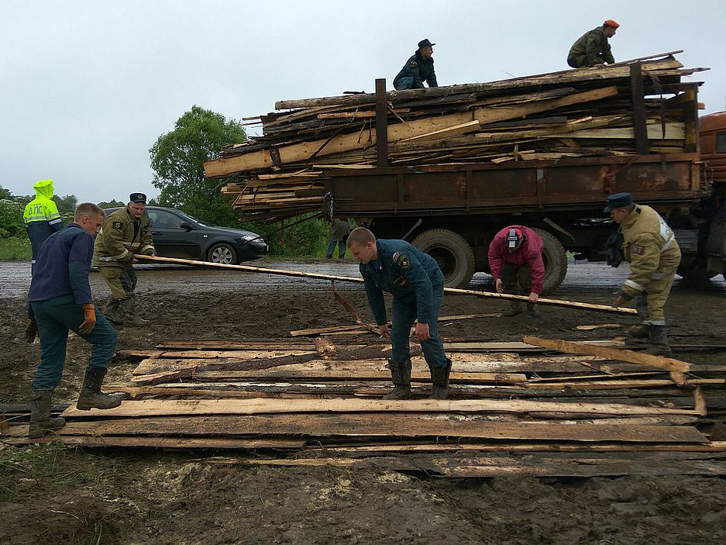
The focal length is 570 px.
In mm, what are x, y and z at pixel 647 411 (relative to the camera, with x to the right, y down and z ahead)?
(2362, 1153, 4793)

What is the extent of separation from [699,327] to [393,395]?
475 centimetres

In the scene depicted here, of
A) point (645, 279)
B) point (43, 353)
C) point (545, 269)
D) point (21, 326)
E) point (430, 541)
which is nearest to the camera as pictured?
point (430, 541)

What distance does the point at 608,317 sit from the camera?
8141mm

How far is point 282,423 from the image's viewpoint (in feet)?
14.5

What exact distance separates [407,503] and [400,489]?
193 millimetres

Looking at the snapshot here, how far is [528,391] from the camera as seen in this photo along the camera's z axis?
17.3ft

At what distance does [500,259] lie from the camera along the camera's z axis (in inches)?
311

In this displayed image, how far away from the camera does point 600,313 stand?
840cm

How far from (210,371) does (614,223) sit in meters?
7.41

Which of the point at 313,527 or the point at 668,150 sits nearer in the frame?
the point at 313,527

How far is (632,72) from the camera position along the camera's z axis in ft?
30.1

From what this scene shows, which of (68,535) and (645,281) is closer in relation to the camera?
(68,535)

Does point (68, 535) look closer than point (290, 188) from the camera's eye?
Yes

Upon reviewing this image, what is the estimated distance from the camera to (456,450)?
4.13 m

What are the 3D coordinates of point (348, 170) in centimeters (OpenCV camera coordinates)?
(-25, -169, 938)

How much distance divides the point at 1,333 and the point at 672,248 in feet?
26.3

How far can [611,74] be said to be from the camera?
924 centimetres

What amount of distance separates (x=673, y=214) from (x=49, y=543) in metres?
9.77

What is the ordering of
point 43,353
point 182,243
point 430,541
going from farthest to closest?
point 182,243 → point 43,353 → point 430,541

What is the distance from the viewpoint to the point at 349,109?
954 cm

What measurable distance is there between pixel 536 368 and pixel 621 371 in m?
0.80

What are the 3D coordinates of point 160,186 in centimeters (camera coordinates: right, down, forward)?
(-731, -311, 2039)
